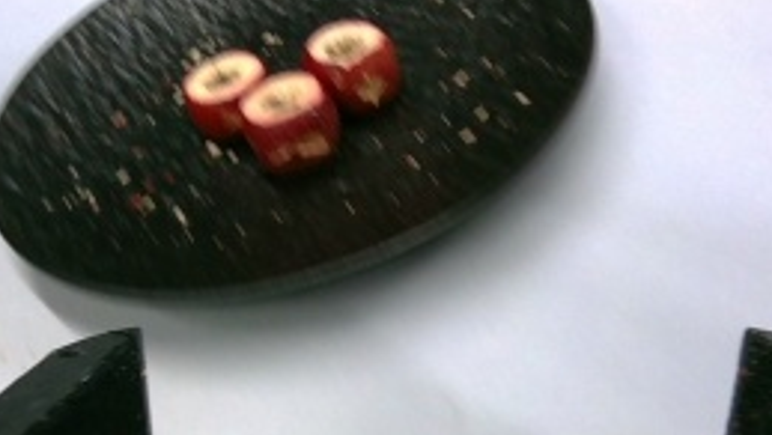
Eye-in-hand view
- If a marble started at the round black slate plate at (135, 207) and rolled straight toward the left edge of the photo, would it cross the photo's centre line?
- no
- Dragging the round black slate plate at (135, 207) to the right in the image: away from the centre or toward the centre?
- toward the centre
